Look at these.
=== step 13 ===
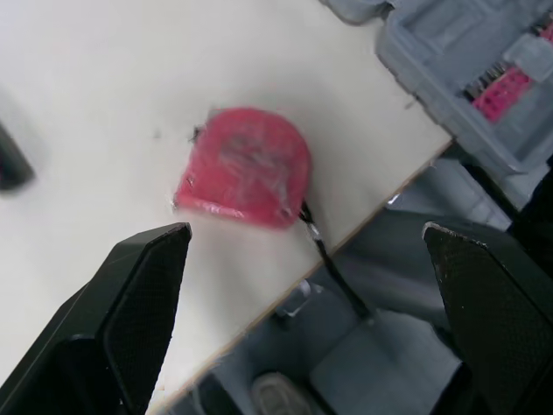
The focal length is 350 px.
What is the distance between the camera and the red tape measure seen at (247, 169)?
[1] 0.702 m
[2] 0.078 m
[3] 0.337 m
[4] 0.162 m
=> 4
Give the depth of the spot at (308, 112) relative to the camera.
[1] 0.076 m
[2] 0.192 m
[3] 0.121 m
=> 2
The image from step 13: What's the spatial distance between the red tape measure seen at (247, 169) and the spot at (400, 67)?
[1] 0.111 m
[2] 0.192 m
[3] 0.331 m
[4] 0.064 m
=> 1
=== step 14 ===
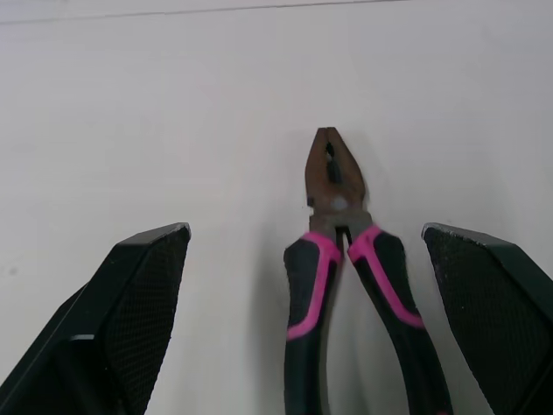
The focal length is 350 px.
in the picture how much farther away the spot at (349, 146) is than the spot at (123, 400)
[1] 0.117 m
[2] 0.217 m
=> 1
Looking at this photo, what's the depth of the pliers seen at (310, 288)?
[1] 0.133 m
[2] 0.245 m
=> 1
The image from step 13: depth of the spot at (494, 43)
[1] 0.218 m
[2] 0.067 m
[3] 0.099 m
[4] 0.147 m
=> 1
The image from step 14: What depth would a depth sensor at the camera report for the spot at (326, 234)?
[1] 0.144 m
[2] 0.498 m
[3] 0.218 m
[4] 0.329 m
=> 1
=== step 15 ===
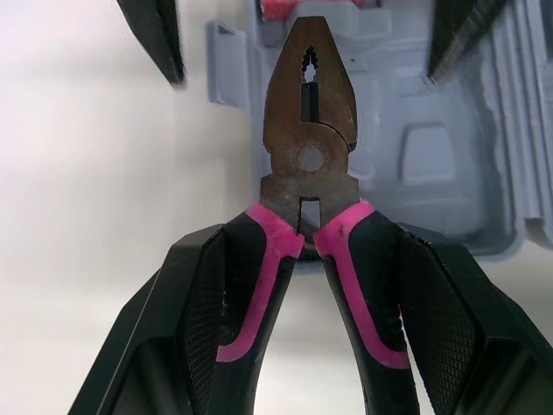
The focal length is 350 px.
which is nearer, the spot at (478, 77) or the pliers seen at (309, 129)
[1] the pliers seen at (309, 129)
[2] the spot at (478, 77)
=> 1
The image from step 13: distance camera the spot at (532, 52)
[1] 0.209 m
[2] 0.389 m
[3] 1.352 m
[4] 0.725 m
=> 1
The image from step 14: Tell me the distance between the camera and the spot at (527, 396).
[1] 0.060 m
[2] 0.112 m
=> 1
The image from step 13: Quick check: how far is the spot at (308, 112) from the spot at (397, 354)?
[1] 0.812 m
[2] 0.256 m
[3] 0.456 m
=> 1
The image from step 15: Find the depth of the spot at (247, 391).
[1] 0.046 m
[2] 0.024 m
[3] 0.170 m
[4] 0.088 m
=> 4
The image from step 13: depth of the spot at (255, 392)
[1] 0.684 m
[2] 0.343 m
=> 1
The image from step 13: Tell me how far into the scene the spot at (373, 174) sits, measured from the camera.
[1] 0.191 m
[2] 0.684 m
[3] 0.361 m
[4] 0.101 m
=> 1
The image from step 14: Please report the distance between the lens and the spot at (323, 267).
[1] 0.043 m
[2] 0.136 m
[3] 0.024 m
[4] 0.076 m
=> 2
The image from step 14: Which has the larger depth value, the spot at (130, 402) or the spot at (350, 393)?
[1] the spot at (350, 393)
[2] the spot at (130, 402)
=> 1
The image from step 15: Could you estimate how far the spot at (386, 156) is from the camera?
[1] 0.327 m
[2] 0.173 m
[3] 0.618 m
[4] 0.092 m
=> 2
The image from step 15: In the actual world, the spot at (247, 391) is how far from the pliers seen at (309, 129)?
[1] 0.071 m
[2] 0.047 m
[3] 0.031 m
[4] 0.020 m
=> 1
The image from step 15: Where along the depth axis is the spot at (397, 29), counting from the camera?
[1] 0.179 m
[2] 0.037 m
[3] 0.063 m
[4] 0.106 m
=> 1
